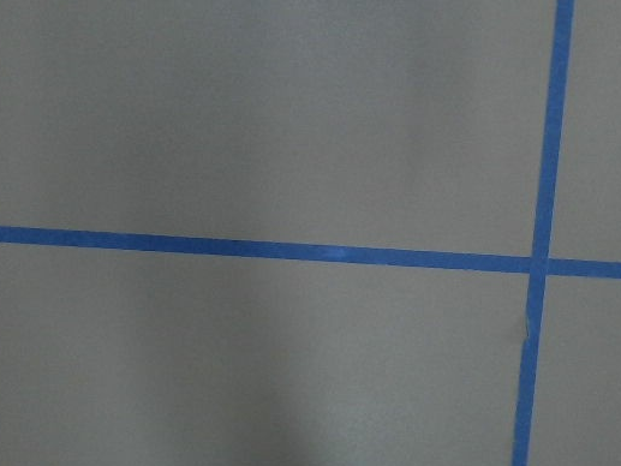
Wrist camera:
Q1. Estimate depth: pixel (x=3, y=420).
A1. 34.6 cm

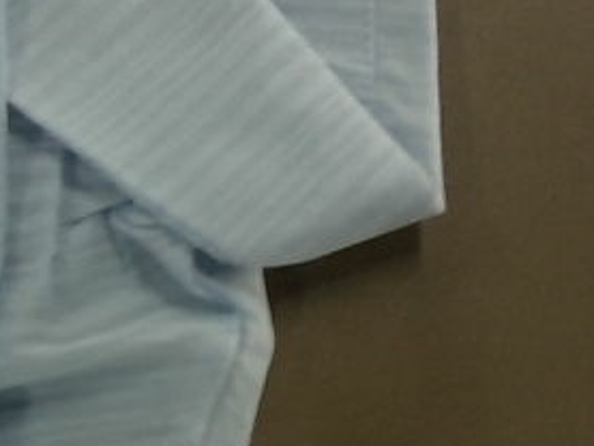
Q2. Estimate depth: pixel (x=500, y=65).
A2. 21.5 cm

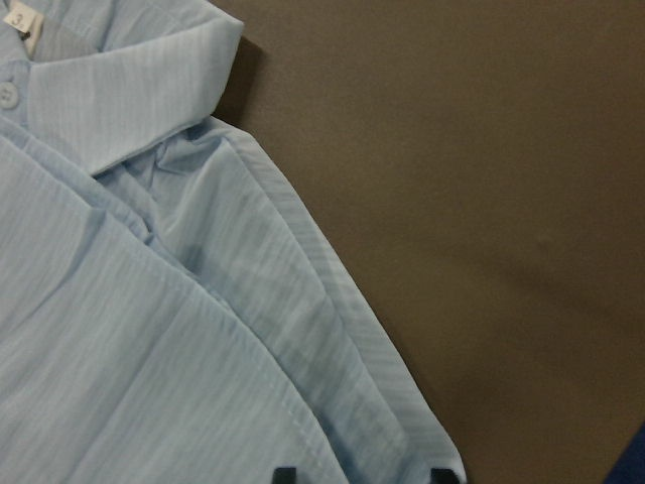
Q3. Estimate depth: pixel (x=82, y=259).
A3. 19.2 cm

